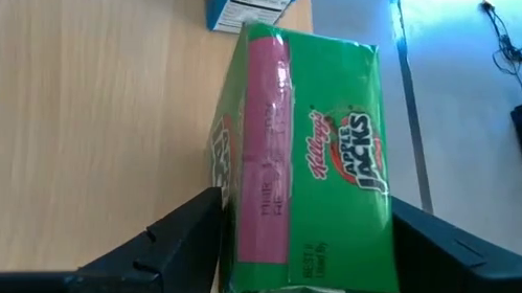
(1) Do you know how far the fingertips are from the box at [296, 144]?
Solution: 31 mm.
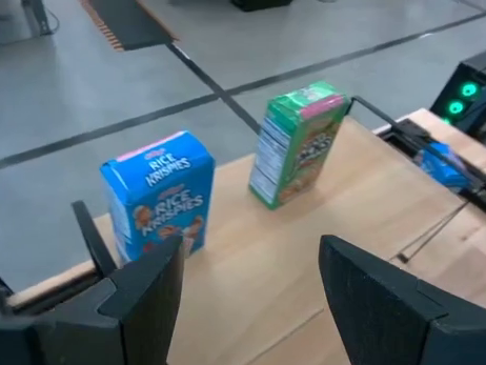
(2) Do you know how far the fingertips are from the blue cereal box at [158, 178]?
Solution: 135 mm.
